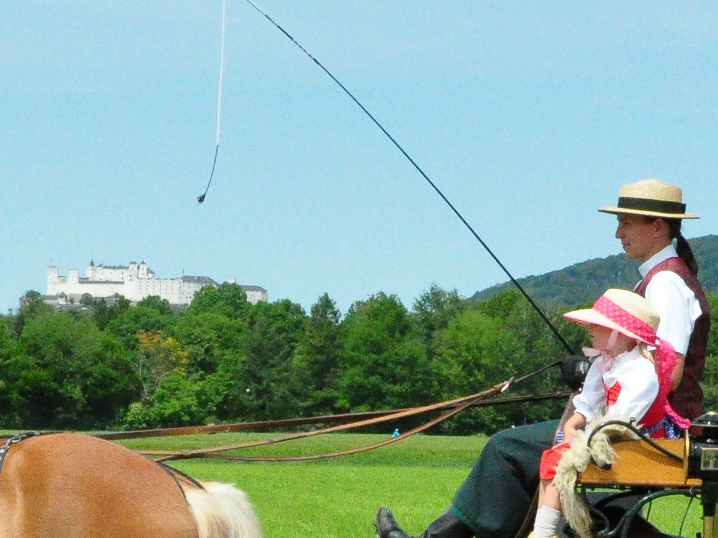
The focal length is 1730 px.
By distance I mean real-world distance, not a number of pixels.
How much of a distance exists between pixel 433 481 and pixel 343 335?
19517 millimetres

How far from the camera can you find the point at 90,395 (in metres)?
54.9

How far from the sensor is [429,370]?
54132 millimetres

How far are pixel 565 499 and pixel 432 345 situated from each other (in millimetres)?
63375

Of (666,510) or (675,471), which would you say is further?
(666,510)

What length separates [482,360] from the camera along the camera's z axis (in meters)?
43.1

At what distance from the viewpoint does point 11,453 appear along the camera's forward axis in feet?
20.8

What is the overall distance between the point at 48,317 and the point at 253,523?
73.3 m

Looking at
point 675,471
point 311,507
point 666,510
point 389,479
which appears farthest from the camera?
point 389,479

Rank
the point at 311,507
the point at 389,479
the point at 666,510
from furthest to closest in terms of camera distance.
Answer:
the point at 389,479 → the point at 311,507 → the point at 666,510

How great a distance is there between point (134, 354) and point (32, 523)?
60.1 metres

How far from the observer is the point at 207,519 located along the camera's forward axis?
6329mm

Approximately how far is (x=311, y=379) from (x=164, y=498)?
4791cm

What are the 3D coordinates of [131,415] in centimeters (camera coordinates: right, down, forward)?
(-573, 371, 4399)

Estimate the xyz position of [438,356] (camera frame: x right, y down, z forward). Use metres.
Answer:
(2.72, 3.03, 59.23)

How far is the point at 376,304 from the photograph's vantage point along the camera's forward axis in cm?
7407

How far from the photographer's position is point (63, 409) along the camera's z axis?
168ft

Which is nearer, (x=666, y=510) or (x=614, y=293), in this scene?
(x=614, y=293)

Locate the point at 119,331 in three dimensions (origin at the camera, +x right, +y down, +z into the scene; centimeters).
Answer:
(-1091, 290, 7999)

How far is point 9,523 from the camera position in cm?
619

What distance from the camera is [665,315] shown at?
614cm

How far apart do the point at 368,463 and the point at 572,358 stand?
54.6 metres

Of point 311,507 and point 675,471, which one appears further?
point 311,507
